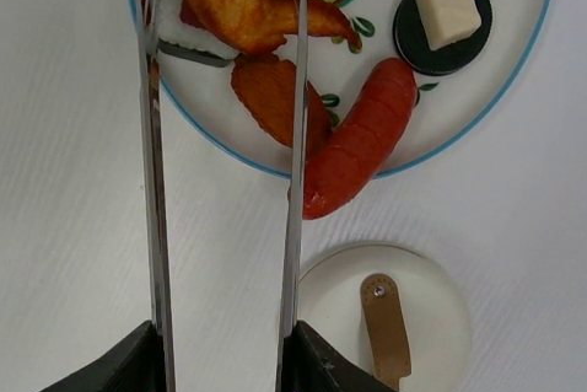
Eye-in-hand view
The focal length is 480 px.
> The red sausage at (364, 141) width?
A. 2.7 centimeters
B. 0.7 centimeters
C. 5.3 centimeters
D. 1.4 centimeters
A. 2.7 centimeters
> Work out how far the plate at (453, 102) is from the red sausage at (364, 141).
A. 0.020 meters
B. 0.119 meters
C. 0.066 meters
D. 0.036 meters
C. 0.066 meters
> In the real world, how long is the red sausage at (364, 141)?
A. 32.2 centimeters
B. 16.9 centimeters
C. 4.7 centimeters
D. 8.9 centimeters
D. 8.9 centimeters
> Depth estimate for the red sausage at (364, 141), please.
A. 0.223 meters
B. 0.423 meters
A. 0.223 meters
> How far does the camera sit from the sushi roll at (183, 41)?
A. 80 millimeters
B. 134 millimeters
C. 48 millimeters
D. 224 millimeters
D. 224 millimeters
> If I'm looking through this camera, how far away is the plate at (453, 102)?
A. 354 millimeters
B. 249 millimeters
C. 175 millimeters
B. 249 millimeters
